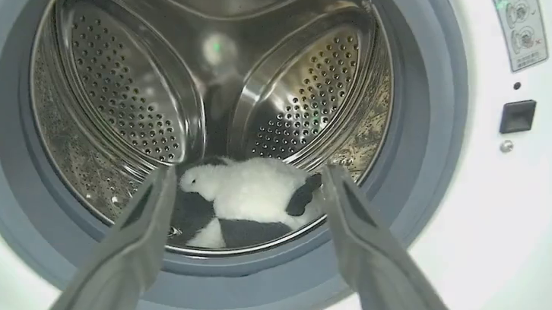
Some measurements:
1. Give me the depth of the surface at 274,17. I need it in centimetres. Roughly is fine. Tell me briefly.
About 58 centimetres from the camera.
2. Along the viewing direction, how far away is the surface at 259,178 in centimetres? Roughly is fine. Tell me briefly.
About 48 centimetres.
3. At what distance from the camera does the surface at 72,188 appear in centimetres? Roughly is fine. Tell me briefly.
34 centimetres or so.
4. What's the camera's distance to the surface at 200,259 in centimetres? Roughly is fine. Answer in a sentence.
It's about 38 centimetres away.
5. I'm wondering how far the surface at 200,259 is from the surface at 259,178. I need it in centimetres. Roughly is fine. Answer in a sentence.
They're about 14 centimetres apart.
